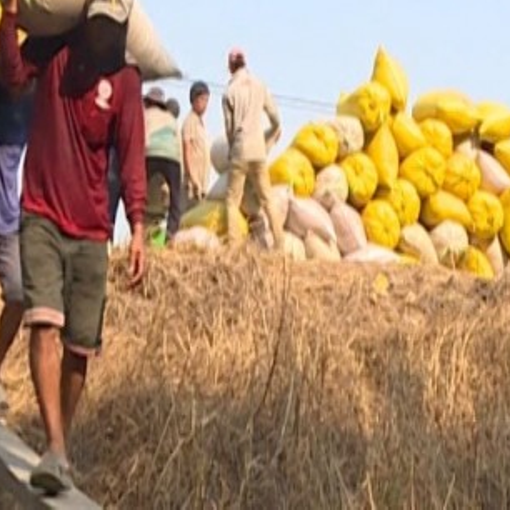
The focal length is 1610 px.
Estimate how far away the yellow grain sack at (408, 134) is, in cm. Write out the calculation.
Edges: (396, 114), (414, 151)
Real size ≈ 33.5 cm
Size in pixels = sqrt((414 - 396)^2 + (151 - 114)^2) = 41 px
Depth = focal length * real size / size in pixels = 1610 * 33.5 / 41 = 1315.5 cm
